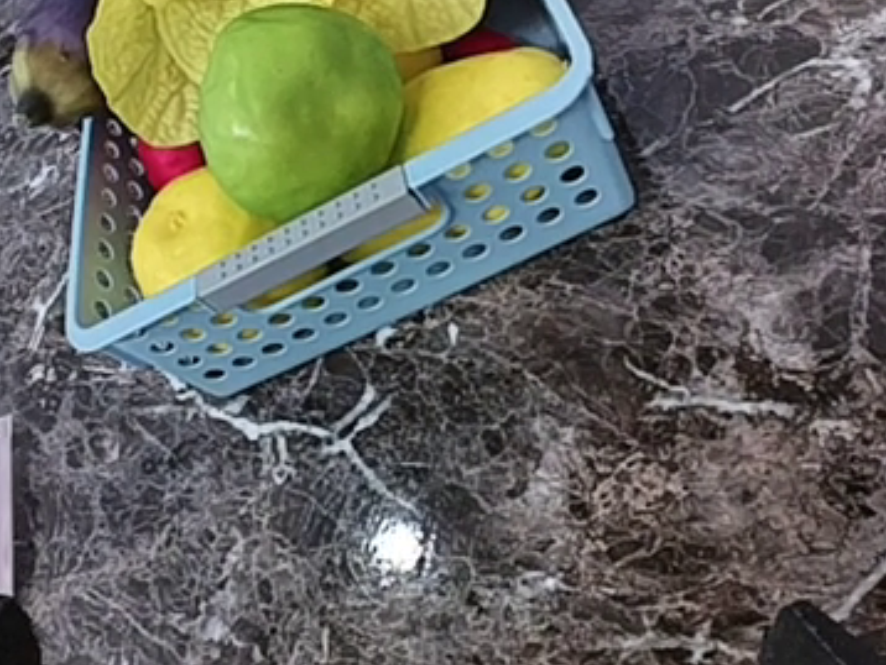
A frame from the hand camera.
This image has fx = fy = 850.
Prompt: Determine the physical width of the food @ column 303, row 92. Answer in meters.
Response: 0.067 meters

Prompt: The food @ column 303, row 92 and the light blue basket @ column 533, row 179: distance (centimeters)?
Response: 8.0 centimeters

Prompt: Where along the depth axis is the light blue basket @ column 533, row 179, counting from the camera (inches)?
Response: 10.8 inches

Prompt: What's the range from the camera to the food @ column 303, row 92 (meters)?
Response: 0.251 meters

